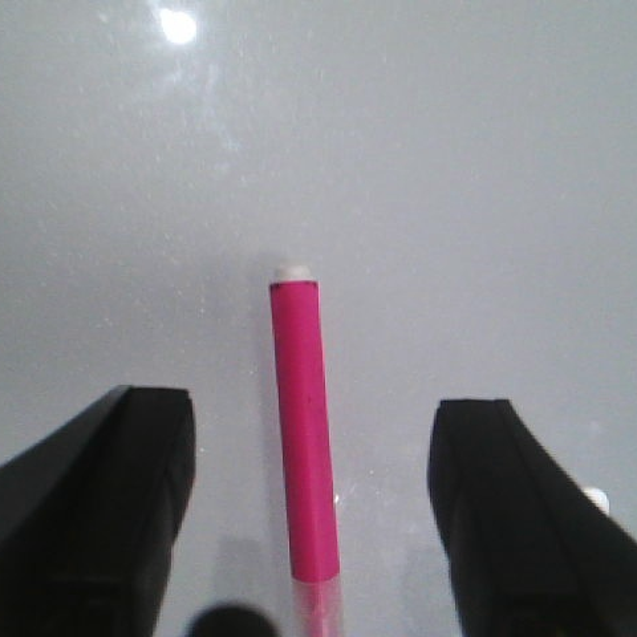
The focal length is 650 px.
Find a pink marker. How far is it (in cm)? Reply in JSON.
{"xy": [293, 292], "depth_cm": 20.0}
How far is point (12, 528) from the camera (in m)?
0.07
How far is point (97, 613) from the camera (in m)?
0.07
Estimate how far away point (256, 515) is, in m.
0.21
